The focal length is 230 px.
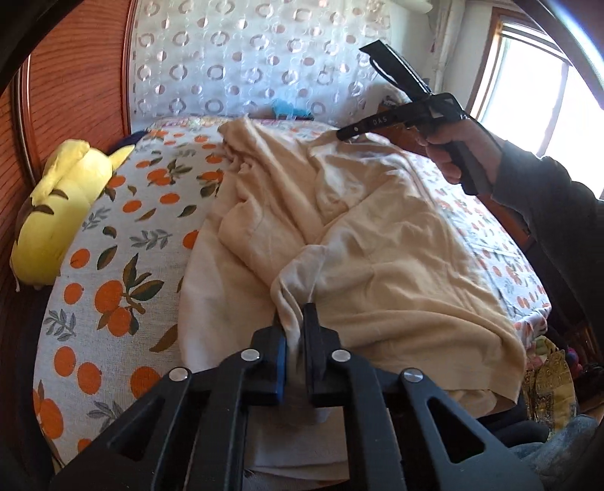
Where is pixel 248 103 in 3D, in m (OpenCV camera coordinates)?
(-0.406, -1.306, 1.691)

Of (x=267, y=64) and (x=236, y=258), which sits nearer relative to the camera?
(x=236, y=258)

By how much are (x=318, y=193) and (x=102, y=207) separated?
0.713 feet

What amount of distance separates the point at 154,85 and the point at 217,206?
2089 mm

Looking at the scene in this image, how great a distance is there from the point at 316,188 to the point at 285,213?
0.048 metres

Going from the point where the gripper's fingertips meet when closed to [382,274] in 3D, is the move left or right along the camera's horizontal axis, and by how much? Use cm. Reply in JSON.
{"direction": "right", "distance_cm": 5.7}

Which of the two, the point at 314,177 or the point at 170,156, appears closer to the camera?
the point at 314,177

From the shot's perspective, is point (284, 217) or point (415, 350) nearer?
point (415, 350)

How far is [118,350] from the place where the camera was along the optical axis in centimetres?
10.1

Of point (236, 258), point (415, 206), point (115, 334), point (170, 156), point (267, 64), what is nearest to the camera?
point (115, 334)

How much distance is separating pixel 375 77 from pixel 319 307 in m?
2.388

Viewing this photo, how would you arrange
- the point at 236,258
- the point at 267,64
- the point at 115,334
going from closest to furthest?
1. the point at 115,334
2. the point at 236,258
3. the point at 267,64

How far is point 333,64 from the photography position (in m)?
1.535

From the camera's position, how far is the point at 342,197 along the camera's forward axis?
20.3 cm

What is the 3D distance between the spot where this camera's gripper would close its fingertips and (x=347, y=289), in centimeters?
3.5

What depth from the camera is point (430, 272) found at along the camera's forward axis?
0.165 m

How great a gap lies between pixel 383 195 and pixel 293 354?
0.568 ft

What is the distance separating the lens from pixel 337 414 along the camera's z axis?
0.329ft

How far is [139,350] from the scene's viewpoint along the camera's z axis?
0.106 metres

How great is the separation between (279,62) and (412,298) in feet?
6.970

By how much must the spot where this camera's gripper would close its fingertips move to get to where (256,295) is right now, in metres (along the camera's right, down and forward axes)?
(-0.024, -0.009, 0.010)

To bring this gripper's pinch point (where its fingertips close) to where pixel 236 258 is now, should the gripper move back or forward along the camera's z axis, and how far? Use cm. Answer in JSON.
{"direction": "forward", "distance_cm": 2.8}

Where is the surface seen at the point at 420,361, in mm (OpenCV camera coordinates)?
(72, 62, 112)

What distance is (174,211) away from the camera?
0.617 feet

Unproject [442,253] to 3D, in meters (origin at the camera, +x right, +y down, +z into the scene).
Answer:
(0.134, -0.001, 0.185)

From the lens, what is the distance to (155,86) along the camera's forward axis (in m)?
1.307

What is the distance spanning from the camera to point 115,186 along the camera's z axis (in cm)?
19.7
